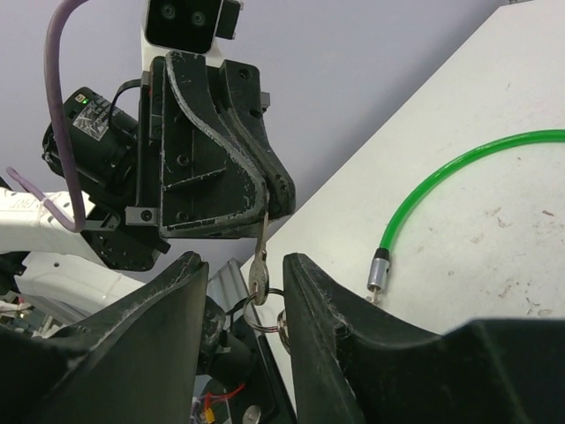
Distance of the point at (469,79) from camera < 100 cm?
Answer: Yes
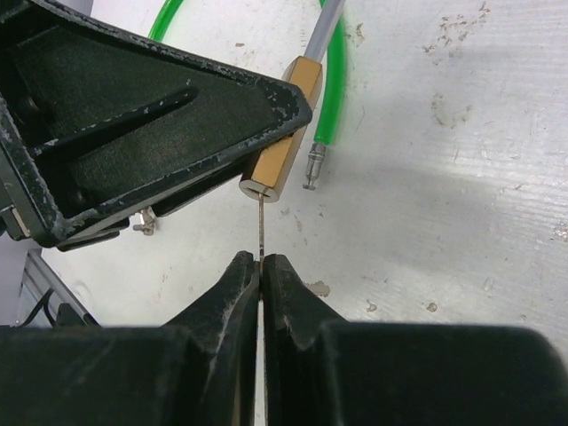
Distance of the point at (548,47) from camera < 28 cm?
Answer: Yes
